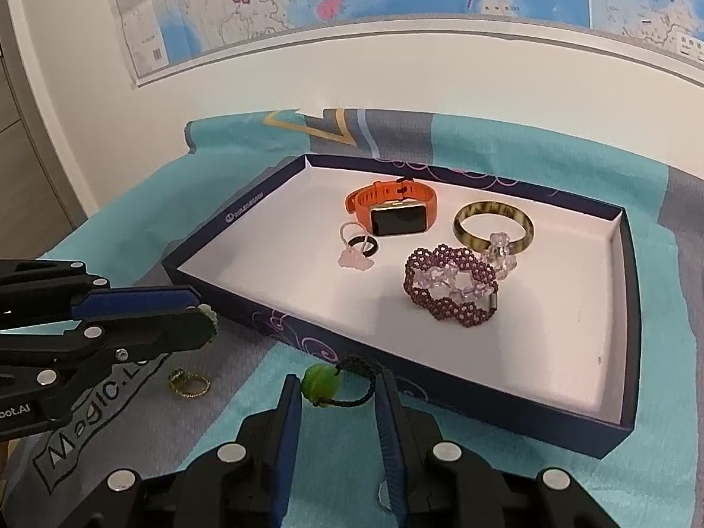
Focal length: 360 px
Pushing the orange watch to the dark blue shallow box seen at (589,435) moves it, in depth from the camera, closer
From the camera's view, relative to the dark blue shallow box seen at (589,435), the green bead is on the left.
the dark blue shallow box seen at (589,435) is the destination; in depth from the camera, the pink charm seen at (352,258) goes closer
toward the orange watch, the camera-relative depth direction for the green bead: farther
